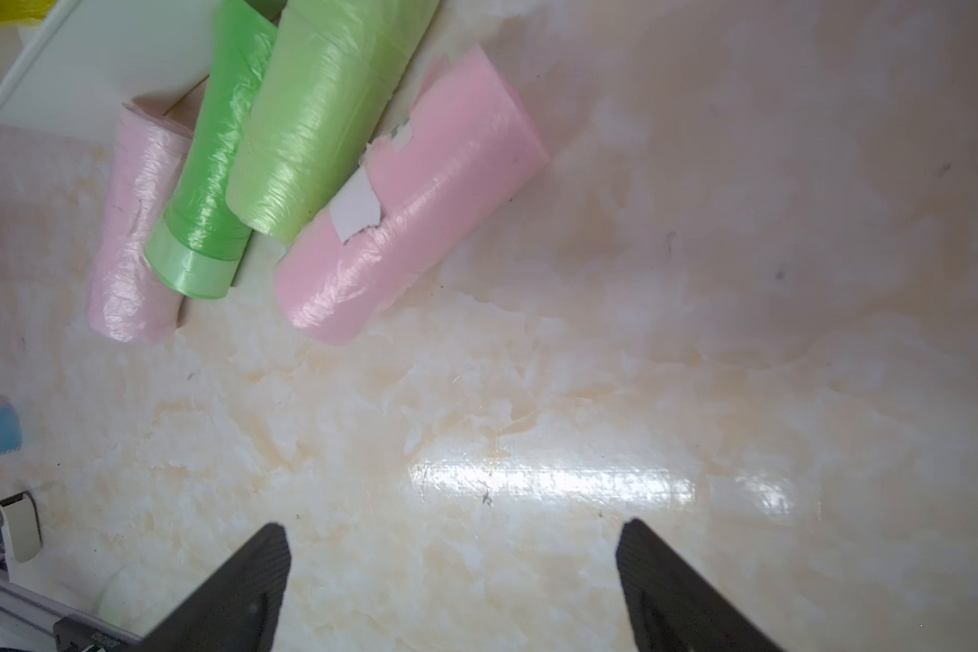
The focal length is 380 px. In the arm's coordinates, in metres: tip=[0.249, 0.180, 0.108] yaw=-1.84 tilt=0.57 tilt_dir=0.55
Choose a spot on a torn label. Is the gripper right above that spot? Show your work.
Torn label: at (357, 209)
Where the gripper would land: (532, 424)
Error right in the picture ≈ -0.062 m
Error up in the picture ≈ 0.091 m
Picture right, in the arm's axes = (cos(yaw), sin(yaw)) = (cos(-1.84), sin(-1.84)) = (-0.266, -0.964)
Picture up, in the arm's axes = (-sin(yaw), cos(yaw)) = (0.964, -0.266)
Move = error right × picture right + error up × picture up = -0.062 × (-0.266, -0.964) + 0.091 × (0.964, -0.266) = (0.104, 0.036) m
Goal = tip + move = (0.249, 0.180) + (0.104, 0.036) = (0.353, 0.216) m
Length of the move = √(0.104² + 0.036²) = 0.110 m
Lined up (within 0.02 m)? 0.110 ≥ 0.02, so no
